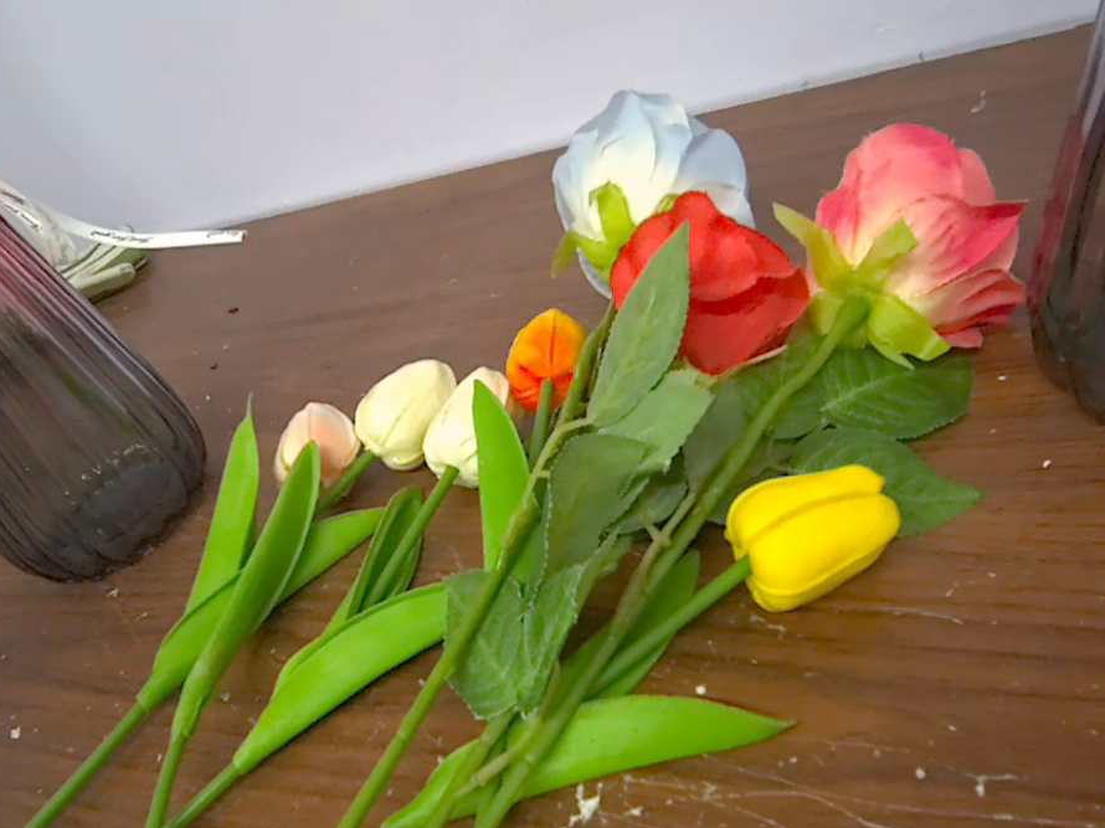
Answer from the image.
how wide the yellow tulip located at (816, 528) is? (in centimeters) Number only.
4.1
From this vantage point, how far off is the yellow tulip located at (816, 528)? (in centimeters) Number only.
22.7
